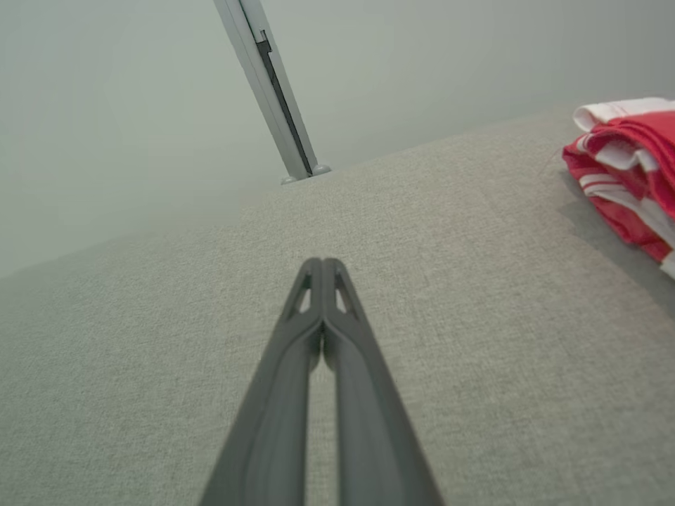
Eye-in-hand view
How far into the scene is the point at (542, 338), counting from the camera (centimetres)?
17.0 cm
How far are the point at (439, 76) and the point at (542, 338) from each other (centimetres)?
56.0 cm
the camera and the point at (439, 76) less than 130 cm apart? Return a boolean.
True
